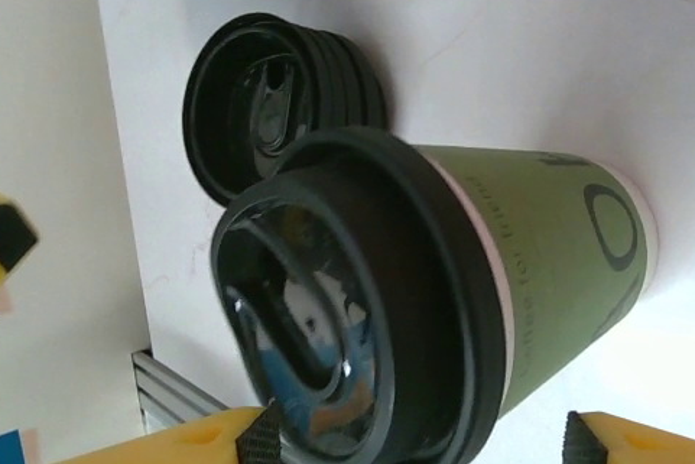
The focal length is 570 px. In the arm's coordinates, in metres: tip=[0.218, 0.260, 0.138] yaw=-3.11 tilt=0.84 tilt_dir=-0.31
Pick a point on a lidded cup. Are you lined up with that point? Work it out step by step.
Lidded cup: at (432, 305)
Going straight down, the gripper lands at: (509, 389)
Offset right in the image ≈ -0.012 m
Offset up in the image ≈ 0.016 m
Image right, in the arm's axes = (cos(yaw), sin(yaw)) = (cos(-3.11), sin(-3.11)) = (-1.000, -0.032)
Image up, in the arm's axes = (-sin(yaw), cos(yaw)) = (0.032, -1.000)
Move = offset right × image right + offset up × image up = -0.012 × (-1.000, -0.032) + 0.016 × (0.032, -1.000) = (0.013, -0.016) m
Goal = tip + move = (0.218, 0.260) + (0.013, -0.016) = (0.231, 0.244) m
Distance to move = √(0.013² + (-0.016)²) = 0.021 m
Lined up (within 0.02 m)? 0.021 ≥ 0.02, so no
